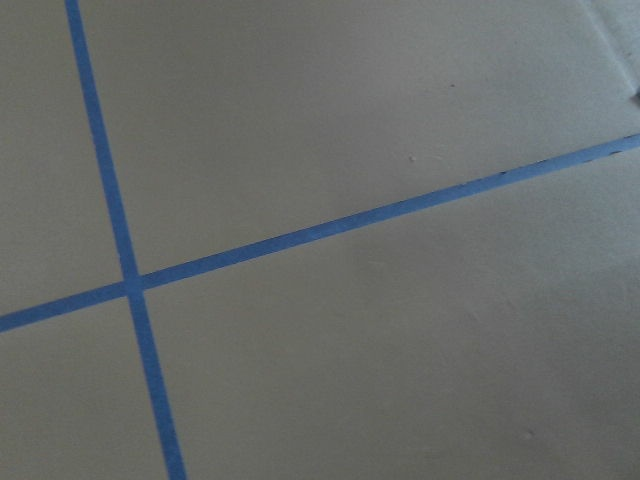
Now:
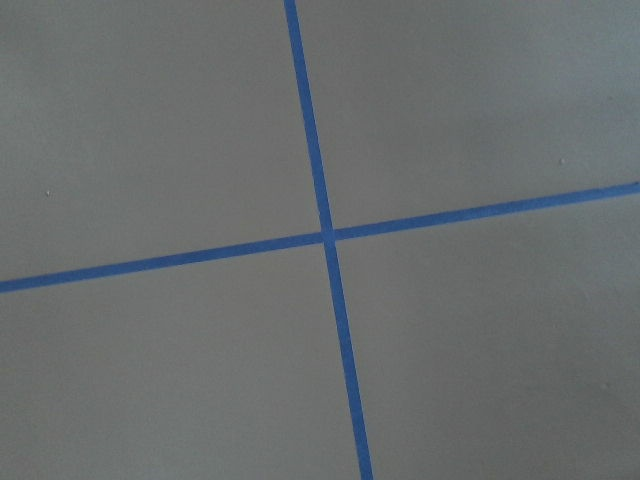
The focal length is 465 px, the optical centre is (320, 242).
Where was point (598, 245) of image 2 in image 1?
[475, 250]
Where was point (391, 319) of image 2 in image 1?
[227, 385]
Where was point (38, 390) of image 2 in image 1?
out of view
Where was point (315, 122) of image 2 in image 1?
[109, 149]
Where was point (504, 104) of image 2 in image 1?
[336, 105]
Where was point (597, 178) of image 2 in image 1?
[457, 173]
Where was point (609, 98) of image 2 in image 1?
[452, 86]
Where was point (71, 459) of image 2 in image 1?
out of view
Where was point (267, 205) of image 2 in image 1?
[49, 257]
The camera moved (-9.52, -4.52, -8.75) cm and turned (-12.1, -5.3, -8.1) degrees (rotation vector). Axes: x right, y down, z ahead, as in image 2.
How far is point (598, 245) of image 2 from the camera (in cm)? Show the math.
Same point in image 1: (475, 250)
Lens distortion: small
With the camera's turn undone = (475, 250) rotated by (12.1, 5.3, 8.1) degrees = (531, 176)
Shift in y = 176 - 245 = -69 px
Pixels from centre = 176 - 242 = -66 px
Depth = (focal length * move down - pixels from centre * move ahead) / shift = (465 * (-4.52) - (-66) * (-8.75)) / (-69) = (-2101.8 - 577.5) / (-69) = -2679.3 / (-69) = 38.8 cm
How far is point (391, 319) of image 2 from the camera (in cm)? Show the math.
Same point in image 1: (227, 385)
Lens distortion: small
With the camera's turn undone = (227, 385) rotated by (12.1, 5.3, 8.1) degrees = (262, 271)
Shift in x = 262 - 391 = -129 px
Pixels from centre = 262 - 320 = -58 px
Depth = (focal length * move right - pixels from centre * move ahead) / shift = (465 * (-9.52) - (-58) * (-8.75)) / (-129) = (-4426.8 - 507.5) / (-129) = -4934.3 / (-129) = 38.3 cm
